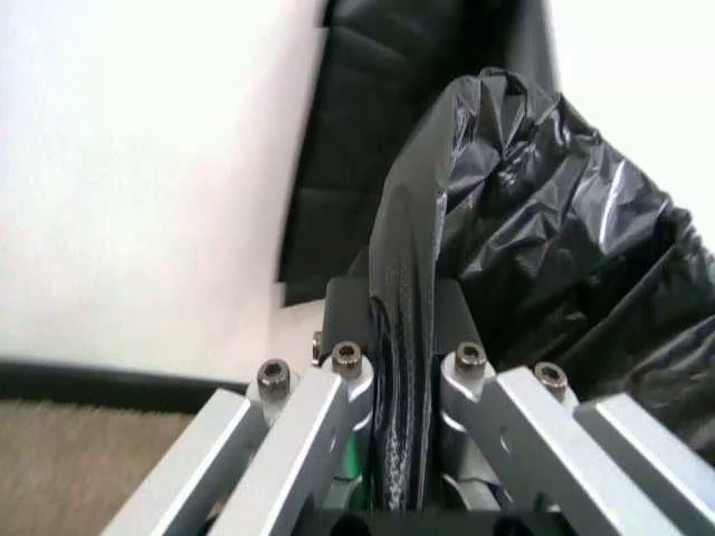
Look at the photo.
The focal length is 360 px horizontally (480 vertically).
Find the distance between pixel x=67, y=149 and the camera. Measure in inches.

about 13.3 in

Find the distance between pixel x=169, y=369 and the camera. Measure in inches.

about 18.7 in

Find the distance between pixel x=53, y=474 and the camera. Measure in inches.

about 16.3 in

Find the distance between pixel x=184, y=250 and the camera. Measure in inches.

about 16.4 in

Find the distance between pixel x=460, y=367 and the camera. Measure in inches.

about 3.4 in

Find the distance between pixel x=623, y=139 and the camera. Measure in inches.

about 22.1 in

